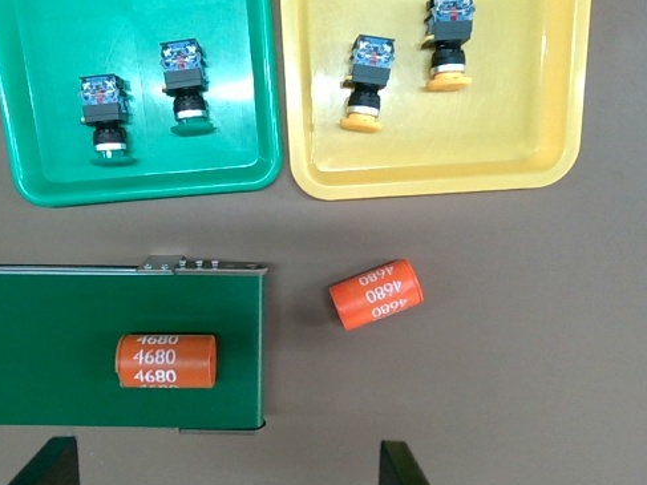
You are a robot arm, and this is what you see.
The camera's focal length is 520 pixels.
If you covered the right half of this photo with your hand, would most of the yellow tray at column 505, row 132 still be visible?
no
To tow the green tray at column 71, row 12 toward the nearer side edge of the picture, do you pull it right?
no
